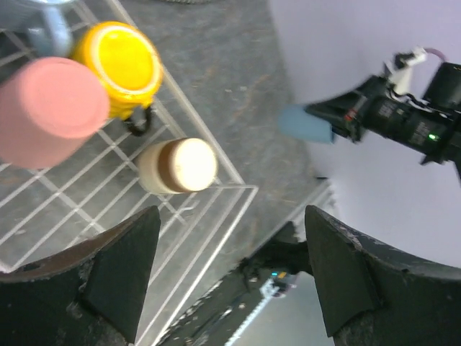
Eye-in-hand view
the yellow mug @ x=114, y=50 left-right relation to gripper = left
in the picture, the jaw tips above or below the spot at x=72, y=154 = below
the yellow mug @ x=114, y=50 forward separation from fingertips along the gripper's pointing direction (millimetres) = 189
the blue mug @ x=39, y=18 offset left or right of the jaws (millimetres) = left: 178
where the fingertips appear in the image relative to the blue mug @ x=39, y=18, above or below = below
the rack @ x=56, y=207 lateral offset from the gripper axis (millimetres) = left: 218
